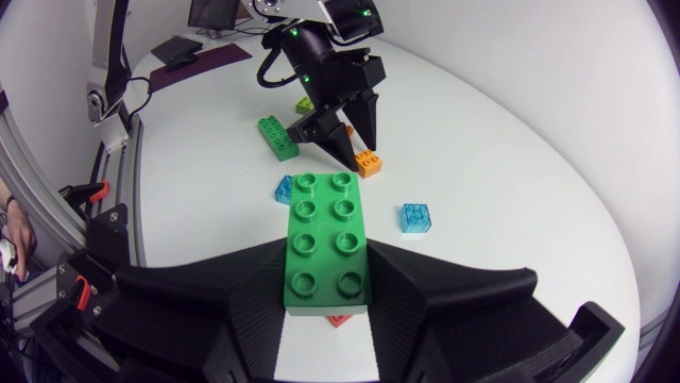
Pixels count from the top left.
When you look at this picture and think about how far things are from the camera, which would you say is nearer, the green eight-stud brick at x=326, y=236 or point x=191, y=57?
The green eight-stud brick at x=326, y=236

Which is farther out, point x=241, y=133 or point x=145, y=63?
Point x=145, y=63

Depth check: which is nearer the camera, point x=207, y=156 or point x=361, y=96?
Point x=361, y=96

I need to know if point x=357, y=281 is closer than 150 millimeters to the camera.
Yes

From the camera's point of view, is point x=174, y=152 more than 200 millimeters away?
Yes

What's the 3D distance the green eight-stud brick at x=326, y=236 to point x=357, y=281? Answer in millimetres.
About 23 millimeters

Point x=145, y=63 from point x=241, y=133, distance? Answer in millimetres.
About 895 millimeters

